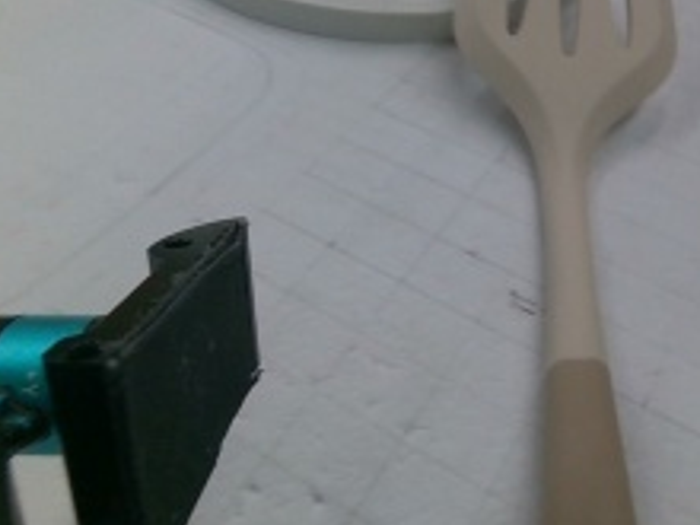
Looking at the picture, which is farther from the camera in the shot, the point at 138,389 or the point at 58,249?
the point at 58,249

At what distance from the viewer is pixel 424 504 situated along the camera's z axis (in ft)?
0.507

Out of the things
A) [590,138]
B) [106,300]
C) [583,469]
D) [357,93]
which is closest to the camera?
[583,469]

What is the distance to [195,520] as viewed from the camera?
155 mm

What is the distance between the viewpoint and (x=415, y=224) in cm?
20.6

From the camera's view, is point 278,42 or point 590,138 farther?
point 278,42

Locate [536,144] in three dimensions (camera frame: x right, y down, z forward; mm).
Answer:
(60, -38, 217)

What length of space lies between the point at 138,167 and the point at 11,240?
41 mm

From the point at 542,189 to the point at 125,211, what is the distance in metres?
0.125

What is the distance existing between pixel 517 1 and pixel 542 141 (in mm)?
69

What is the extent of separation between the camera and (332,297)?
19.0 centimetres

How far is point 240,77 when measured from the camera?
250 mm

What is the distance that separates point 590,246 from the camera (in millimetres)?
196

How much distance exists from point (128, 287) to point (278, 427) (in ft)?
0.193

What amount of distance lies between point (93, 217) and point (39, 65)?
8.0cm

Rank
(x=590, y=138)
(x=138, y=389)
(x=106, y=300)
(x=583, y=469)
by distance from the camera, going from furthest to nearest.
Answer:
(x=590, y=138) > (x=106, y=300) > (x=583, y=469) > (x=138, y=389)

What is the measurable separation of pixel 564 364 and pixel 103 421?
122 mm

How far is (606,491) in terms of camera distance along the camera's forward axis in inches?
5.57

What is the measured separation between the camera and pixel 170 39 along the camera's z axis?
0.265 m

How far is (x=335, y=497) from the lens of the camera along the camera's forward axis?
0.156 m

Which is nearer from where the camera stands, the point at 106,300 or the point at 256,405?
the point at 256,405

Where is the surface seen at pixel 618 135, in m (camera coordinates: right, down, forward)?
(0.094, -0.045, 0.230)

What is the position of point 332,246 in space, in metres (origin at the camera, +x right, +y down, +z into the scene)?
(-0.004, -0.005, 0.201)
